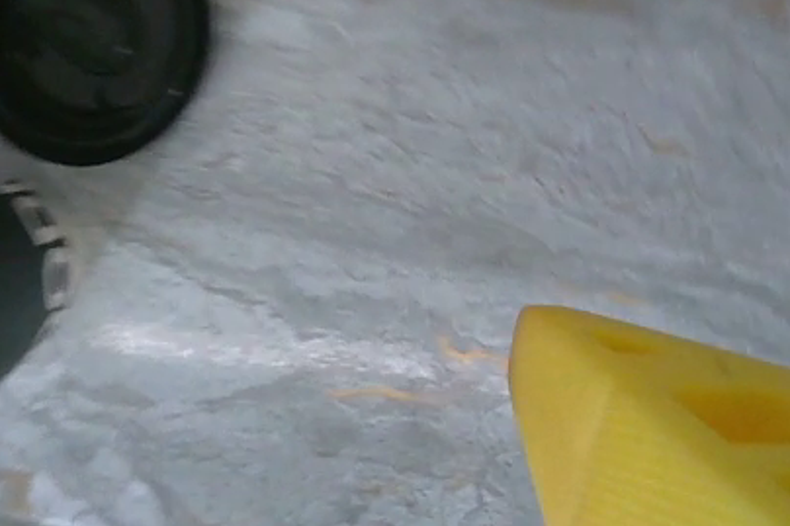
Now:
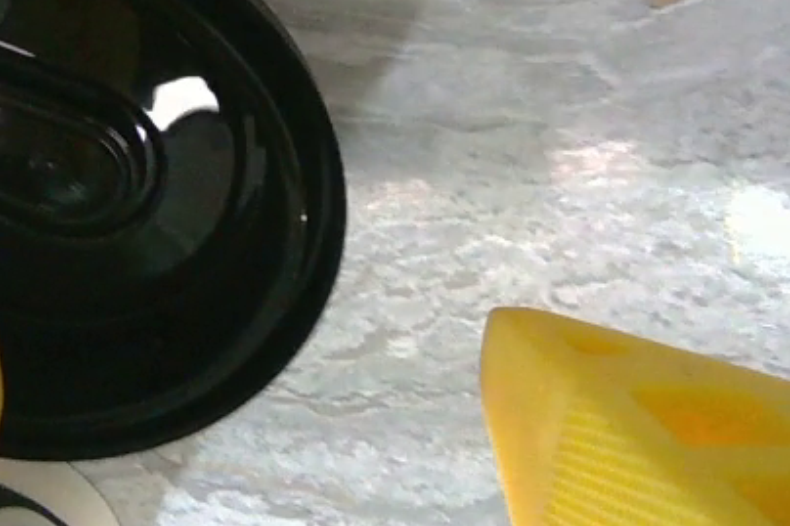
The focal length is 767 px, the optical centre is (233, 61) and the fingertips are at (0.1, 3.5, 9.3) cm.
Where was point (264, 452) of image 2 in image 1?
[158, 220]
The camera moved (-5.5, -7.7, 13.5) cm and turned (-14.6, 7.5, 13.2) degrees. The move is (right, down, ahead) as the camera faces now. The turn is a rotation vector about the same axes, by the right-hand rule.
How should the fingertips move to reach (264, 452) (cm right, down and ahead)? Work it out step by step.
In image 1: (158, 220)
Lens distortion: small
With the camera's turn undone = (158, 220) rotated by (14.6, -7.5, -13.2) degrees = (74, 49)
Shift in y = 49 - 452 = -403 px
Pixels from centre = 49 - 61 = -12 px
Depth = (focal length * move down - pixels from centre * move ahead) / shift = (767 * (-7.7) - (-12) * 13.5) / (-403) = (-5905.9 - (-162)) / (-403) = -5743.9 / (-403) = 14.3 cm
Right of the camera = (x - centre x) * depth / focal length = (264 - 233) * 14.3 / 767 = 0.6 cm
Down from the camera = (y - centre y) * depth / focal length = (452 - 61) * 14.3 / 767 = 7.3 cm
Offset = (right, down, depth) - fingertips = (0.6, 7.3, 14.3) - (0.1, 3.5, 9.3) = (0.5, 3.8, 5.0) cm
Would closing now pinch that exact spot? no
